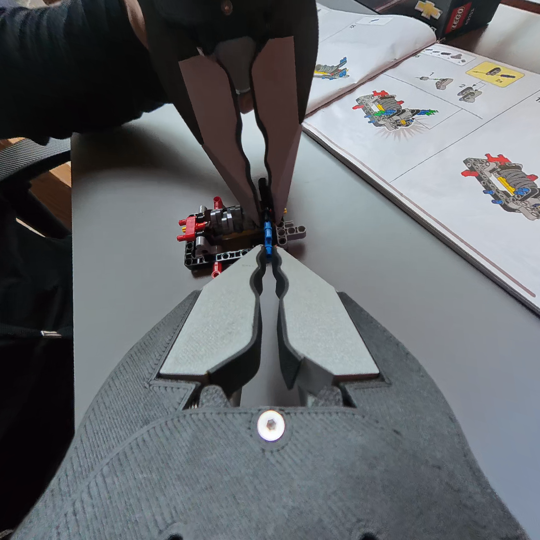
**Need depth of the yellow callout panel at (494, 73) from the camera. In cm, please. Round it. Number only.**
22

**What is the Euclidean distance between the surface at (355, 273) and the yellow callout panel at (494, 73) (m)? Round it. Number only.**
0.26

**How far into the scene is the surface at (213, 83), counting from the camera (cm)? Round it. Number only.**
13

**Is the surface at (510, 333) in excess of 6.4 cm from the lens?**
Yes.

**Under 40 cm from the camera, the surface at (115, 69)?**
Yes.

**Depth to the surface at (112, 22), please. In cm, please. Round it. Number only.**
18

